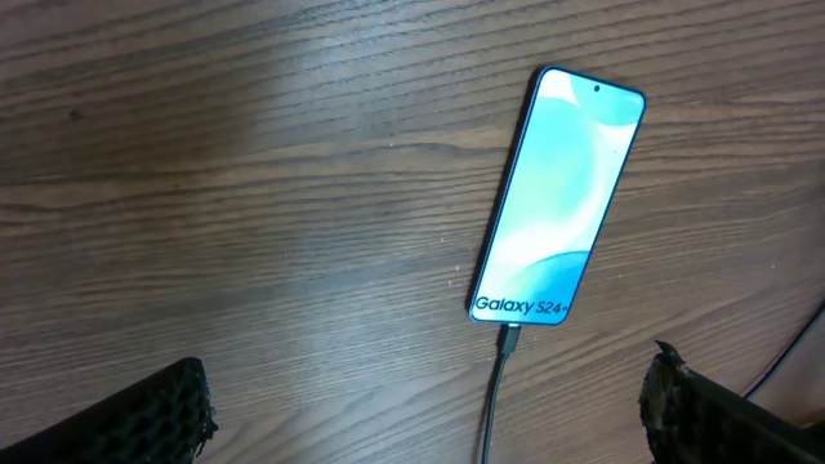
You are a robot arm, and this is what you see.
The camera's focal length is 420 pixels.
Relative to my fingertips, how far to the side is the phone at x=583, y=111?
Around 97mm right.
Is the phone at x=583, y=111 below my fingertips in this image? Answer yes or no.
No.
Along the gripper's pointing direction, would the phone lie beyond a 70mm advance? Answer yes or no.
yes
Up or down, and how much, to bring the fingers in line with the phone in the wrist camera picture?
Move 30mm up.
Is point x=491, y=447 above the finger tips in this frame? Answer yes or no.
No.
